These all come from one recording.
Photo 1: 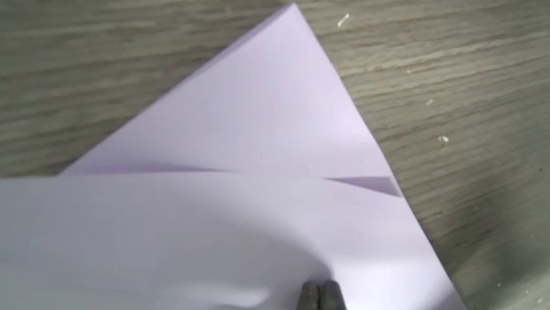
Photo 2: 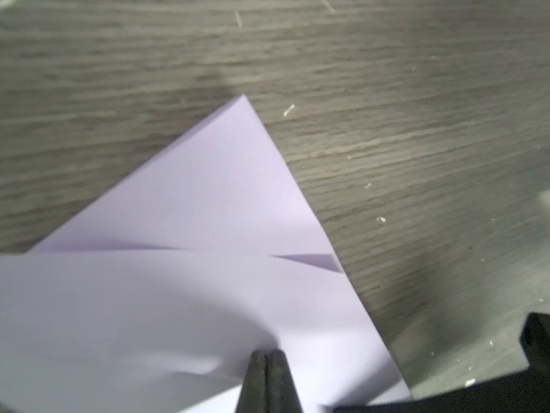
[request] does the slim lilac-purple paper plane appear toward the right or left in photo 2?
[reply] left
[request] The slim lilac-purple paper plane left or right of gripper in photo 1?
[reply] left
